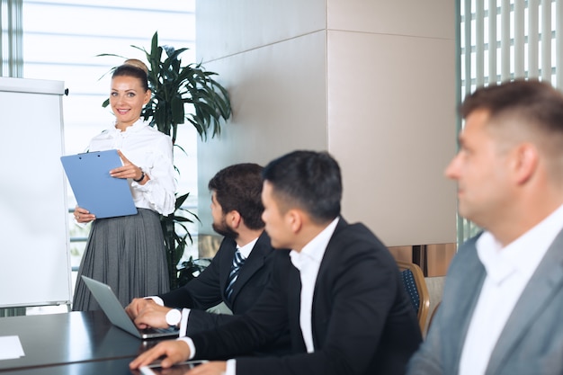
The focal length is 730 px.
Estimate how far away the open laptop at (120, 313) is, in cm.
238.7
